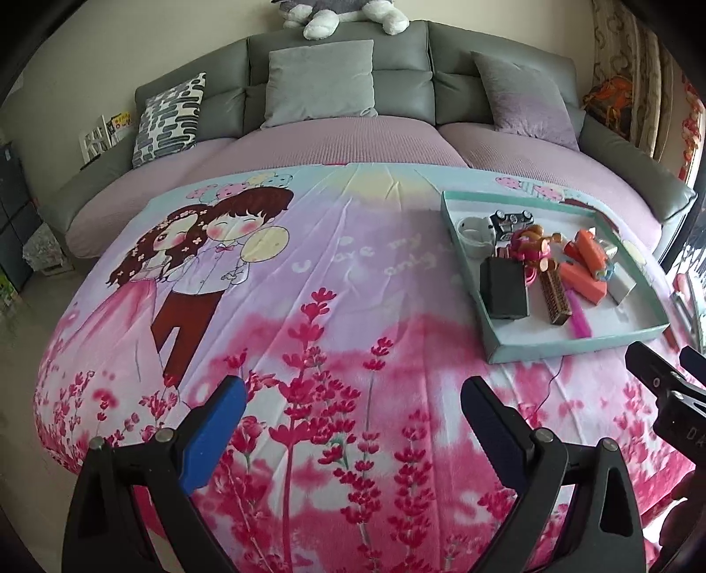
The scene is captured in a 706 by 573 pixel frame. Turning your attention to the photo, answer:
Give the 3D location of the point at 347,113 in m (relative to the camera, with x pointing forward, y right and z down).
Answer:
(0.751, -0.016, -0.640)

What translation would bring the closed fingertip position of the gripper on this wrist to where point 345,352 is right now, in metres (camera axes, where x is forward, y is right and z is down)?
(0.084, -0.005, 0.004)

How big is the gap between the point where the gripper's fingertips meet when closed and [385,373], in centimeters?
7.6

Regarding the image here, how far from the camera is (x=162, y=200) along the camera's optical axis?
465 mm

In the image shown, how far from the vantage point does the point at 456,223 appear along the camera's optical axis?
0.947ft

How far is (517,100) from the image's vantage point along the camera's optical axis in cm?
62.4

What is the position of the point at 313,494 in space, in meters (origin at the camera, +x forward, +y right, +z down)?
(0.140, -0.024, 0.122)

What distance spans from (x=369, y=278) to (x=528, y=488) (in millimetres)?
238

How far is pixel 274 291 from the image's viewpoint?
0.265 m

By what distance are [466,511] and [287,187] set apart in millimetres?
466

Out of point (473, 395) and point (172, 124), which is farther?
point (172, 124)

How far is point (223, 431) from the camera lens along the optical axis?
0.085m

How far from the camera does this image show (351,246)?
30.4cm

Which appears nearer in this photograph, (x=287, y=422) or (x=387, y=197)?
(x=287, y=422)

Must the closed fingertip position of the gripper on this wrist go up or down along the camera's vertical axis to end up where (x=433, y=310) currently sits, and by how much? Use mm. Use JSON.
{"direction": "up", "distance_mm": 28}

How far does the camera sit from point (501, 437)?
73 mm

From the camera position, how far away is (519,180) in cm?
42.0

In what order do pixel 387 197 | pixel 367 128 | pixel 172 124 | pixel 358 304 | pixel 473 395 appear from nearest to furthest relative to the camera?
pixel 473 395, pixel 358 304, pixel 387 197, pixel 367 128, pixel 172 124

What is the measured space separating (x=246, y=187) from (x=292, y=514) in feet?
1.562

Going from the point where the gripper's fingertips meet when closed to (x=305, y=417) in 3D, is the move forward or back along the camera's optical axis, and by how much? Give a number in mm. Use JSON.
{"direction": "forward", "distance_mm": 49}

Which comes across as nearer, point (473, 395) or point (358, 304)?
point (473, 395)

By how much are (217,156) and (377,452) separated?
83.6cm

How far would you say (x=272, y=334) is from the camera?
231 mm

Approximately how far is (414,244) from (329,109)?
2.461 ft

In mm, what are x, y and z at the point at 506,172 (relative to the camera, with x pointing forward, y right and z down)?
(495, 354, -301)

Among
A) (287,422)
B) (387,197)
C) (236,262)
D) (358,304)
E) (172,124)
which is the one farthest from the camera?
(172,124)

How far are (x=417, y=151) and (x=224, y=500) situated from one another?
0.670m
